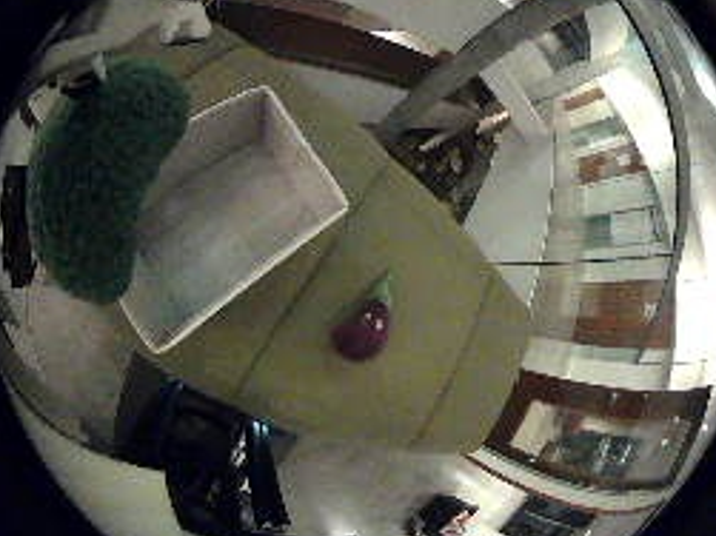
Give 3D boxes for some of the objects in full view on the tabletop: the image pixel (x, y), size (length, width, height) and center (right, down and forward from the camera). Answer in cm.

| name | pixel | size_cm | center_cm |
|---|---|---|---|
| purple toy eggplant | [363, 335] | [19.7, 7.8, 10.1] | [2.6, 10.6, 45.3] |

